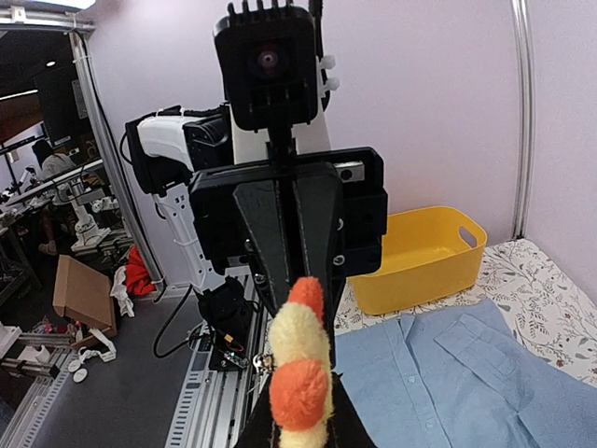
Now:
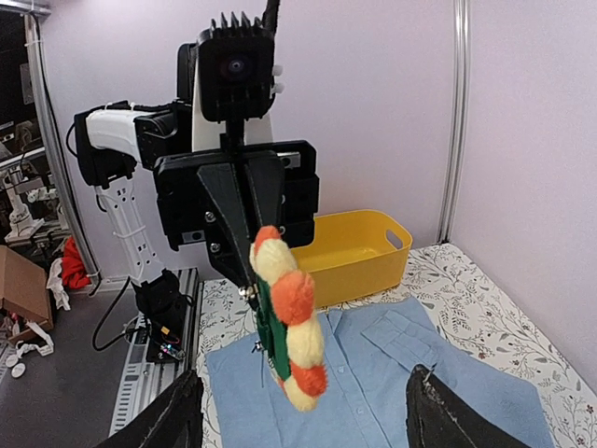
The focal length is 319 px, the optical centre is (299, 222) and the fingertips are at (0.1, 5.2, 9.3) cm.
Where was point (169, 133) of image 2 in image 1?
[219, 140]
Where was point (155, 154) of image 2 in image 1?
[205, 163]
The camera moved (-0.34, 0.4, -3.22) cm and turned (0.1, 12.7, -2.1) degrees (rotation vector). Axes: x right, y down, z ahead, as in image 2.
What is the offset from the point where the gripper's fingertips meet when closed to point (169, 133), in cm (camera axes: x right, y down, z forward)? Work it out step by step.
Same point in image 1: (219, 140)
Lens distortion: too large to triangulate
Depth by eye ≈ 26.6 cm
Right of the camera ≈ -11.9 cm
Down from the camera ≈ -8.2 cm
Offset = (right, down, depth) - fingertips = (-11.9, -8.2, 26.6) - (0.1, 5.2, 9.3) = (-12.0, -13.4, 17.3) cm
Between the fingers? no
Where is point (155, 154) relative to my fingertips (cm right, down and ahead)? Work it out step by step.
Same point in image 1: (205, 163)
Lens distortion: too large to triangulate
Depth by eye ≈ 27.8 cm
Right of the camera ≈ -13.8 cm
Down from the camera ≈ -6.5 cm
Offset = (right, down, depth) - fingertips = (-13.8, -6.5, 27.8) - (0.1, 5.2, 9.3) = (-13.9, -11.7, 18.5) cm
Between the fingers? no
